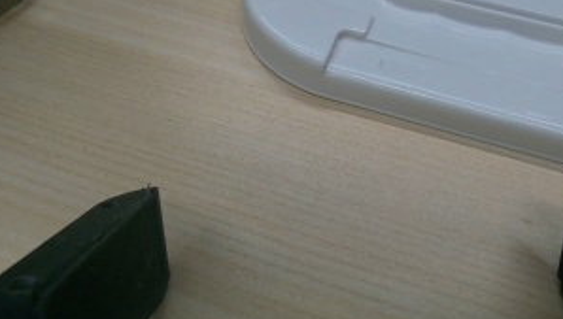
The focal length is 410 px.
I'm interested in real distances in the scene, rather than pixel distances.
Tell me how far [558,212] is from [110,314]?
0.10 meters

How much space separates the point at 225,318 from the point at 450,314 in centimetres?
5.1

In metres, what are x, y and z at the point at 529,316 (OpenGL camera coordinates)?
(0.056, -0.035, -0.086)

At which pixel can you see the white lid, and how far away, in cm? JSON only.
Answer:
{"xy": [512, 51], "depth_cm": 11.5}

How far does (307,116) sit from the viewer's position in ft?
0.39

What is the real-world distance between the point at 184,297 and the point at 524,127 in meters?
0.09

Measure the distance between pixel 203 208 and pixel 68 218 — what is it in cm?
3.4

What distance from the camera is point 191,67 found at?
0.430 feet

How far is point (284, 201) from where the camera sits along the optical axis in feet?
0.35

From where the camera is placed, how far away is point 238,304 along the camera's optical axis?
94mm

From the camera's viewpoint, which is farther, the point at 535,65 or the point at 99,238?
the point at 535,65

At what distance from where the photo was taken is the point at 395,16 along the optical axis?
0.13 metres

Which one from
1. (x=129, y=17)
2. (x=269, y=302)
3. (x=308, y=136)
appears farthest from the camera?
(x=129, y=17)

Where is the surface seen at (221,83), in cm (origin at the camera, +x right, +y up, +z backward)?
(-1.7, 2.3, -12.7)

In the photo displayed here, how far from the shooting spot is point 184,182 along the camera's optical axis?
0.365ft

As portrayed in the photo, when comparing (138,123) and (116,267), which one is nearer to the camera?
(116,267)

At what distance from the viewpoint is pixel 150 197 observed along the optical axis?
0.08 m

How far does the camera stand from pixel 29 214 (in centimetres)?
11.1
